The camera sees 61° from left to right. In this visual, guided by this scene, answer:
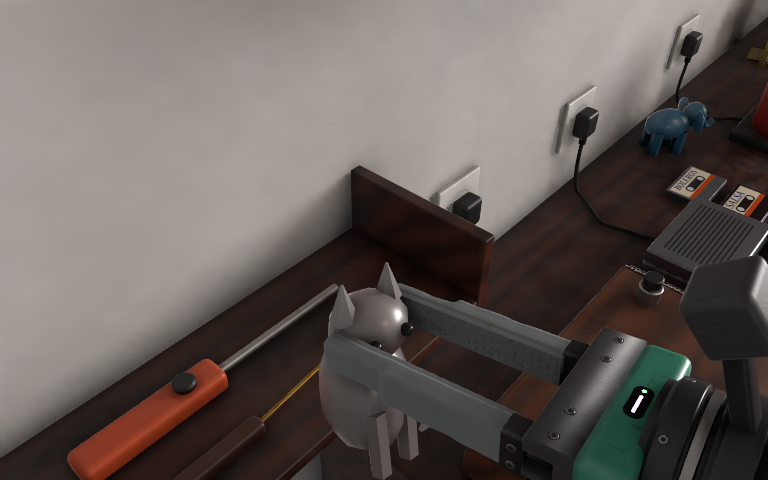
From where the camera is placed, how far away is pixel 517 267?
3.043ft

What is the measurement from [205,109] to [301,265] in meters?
0.204

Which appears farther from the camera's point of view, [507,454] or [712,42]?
[712,42]

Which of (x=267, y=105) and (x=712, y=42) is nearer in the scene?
(x=267, y=105)

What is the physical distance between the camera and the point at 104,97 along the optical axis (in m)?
0.407

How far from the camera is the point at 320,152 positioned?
586mm

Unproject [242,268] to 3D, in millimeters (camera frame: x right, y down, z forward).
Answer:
(-124, 25, 575)

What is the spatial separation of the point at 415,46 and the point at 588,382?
17.06 inches

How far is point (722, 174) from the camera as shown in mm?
1115

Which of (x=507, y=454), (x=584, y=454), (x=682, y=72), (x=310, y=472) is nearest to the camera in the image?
(x=584, y=454)

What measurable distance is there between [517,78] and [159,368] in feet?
1.759

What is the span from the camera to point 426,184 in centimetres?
75.2

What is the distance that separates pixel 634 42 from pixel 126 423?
941 mm

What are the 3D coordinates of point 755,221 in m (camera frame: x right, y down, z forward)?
(0.521, -0.026, 0.917)

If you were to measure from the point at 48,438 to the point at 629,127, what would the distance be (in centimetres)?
108.6

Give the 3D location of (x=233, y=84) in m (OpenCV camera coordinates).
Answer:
(-0.110, -0.114, 0.478)

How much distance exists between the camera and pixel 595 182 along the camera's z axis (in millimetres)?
1093

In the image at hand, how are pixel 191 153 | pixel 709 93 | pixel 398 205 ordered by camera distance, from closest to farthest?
1. pixel 191 153
2. pixel 398 205
3. pixel 709 93

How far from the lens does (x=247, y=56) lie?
1.564 feet

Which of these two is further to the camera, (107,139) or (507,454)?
(107,139)

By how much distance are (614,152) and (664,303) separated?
45.9 centimetres

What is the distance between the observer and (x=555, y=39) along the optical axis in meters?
0.836

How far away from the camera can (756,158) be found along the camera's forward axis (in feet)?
3.790
